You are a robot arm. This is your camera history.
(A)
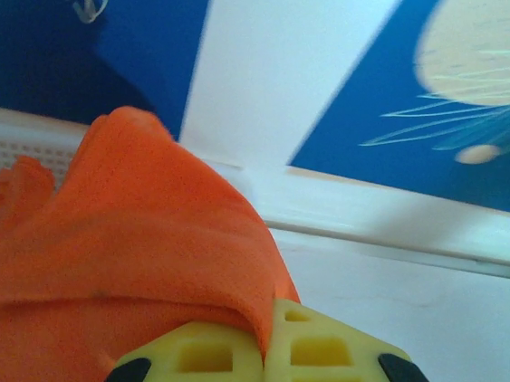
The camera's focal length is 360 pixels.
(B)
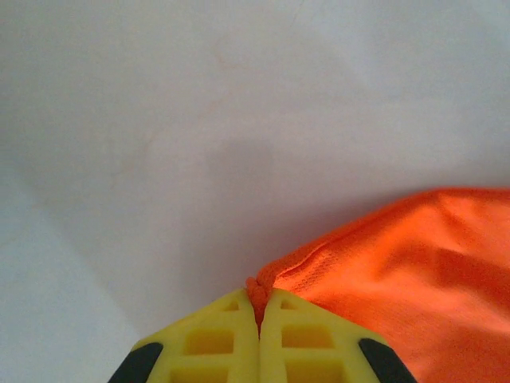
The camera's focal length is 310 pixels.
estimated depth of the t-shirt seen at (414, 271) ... 0.151 metres
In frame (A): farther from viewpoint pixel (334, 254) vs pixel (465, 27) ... pixel (334, 254)
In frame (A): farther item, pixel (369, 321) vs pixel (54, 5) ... pixel (369, 321)
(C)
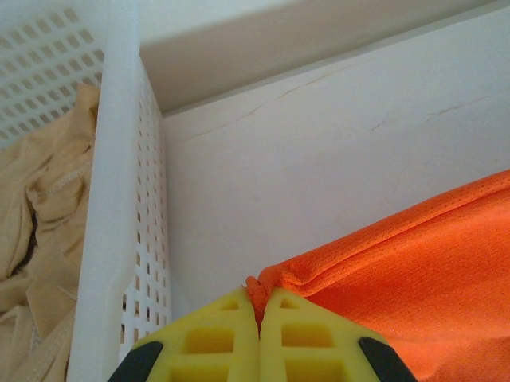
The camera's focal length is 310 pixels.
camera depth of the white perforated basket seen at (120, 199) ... 0.096 metres
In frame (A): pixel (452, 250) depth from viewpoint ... 0.597 metres
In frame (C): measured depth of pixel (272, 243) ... 0.186 metres
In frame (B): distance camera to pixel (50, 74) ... 0.130 metres
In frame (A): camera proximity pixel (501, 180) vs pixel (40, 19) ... pixel (40, 19)
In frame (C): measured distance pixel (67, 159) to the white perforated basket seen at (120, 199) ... 0.157 metres
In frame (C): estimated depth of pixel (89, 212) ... 0.096 metres
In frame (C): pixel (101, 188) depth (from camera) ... 0.099 metres
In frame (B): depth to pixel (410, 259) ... 0.150 metres
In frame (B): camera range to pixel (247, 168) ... 0.139 metres
